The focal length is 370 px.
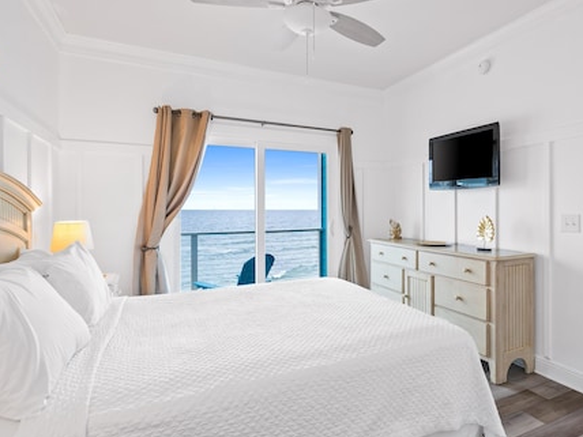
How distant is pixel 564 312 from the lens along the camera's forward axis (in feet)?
8.13

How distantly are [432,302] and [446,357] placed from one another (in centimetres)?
168

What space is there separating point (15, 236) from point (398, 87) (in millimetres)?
3821

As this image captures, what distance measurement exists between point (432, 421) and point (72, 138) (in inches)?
138

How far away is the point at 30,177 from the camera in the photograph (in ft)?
8.66

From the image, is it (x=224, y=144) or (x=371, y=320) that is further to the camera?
(x=224, y=144)

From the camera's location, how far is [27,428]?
45.3 inches

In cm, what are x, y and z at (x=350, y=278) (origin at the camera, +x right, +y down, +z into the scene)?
(73, 70, 430)

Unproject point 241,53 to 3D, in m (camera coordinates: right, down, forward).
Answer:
(-0.45, -1.59, 3.52)

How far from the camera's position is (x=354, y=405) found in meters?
1.40

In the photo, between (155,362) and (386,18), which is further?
(386,18)

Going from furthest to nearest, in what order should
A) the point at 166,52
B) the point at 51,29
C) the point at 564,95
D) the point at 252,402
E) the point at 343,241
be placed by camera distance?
the point at 343,241 → the point at 166,52 → the point at 51,29 → the point at 564,95 → the point at 252,402

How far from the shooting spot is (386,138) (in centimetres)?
455

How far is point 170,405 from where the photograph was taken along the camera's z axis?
1236 mm

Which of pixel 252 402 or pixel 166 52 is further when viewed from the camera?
pixel 166 52

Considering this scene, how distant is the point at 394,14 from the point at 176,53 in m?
2.09

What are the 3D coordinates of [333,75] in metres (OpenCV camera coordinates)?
(0.49, -1.61, 4.00)

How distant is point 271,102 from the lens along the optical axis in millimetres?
4046

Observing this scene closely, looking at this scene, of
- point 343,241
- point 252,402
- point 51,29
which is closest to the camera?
point 252,402

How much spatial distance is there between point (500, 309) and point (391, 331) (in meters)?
1.39

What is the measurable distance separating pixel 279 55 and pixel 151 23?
1118 mm

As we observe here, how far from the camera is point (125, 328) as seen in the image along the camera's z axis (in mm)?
1914

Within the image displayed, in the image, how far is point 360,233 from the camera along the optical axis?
437 centimetres
